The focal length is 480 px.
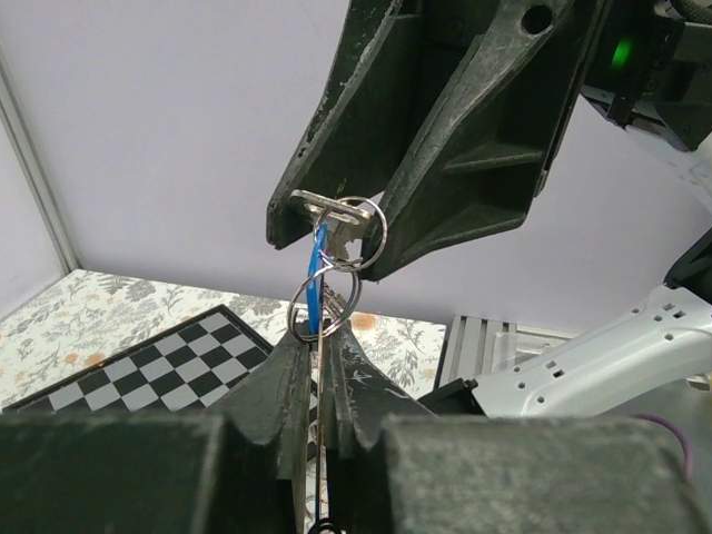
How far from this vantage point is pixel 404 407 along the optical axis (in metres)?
0.08

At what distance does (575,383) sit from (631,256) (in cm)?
31.7

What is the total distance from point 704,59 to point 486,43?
0.16m

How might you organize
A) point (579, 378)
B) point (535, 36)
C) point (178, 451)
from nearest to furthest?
point (178, 451)
point (535, 36)
point (579, 378)

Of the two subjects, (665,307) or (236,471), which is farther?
(665,307)

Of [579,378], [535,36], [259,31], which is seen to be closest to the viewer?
[535,36]

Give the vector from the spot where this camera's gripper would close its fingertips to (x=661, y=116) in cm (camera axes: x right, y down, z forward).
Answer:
(16.3, -9.5, 9.7)

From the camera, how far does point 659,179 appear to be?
563 millimetres

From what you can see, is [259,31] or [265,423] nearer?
[265,423]

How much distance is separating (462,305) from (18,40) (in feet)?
2.57

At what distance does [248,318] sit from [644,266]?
55.0cm

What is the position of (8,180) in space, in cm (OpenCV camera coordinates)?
(-59.0, -14.6, 77.3)

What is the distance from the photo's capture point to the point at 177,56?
644mm

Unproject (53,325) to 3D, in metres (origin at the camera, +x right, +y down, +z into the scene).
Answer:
(-0.492, 0.095, 0.745)

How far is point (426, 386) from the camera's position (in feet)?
2.01

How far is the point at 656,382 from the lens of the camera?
38.3 cm

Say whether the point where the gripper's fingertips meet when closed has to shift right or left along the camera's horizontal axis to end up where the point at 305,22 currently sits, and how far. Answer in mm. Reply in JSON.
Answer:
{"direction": "left", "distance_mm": 52}

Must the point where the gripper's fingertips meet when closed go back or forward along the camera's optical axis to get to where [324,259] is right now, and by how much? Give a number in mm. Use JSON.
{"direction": "back", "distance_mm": 26}

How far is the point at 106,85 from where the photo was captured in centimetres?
69.6

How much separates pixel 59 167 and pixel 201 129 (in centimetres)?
31.3

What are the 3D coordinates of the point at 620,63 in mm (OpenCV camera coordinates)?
(124, -96, 232)

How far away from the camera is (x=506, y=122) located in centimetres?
15.5

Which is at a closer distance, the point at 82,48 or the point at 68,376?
the point at 68,376

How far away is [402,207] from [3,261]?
2.966 feet

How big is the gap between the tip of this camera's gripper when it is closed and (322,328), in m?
0.03

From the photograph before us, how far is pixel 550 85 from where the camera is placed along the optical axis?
147 mm

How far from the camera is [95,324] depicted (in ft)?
2.44
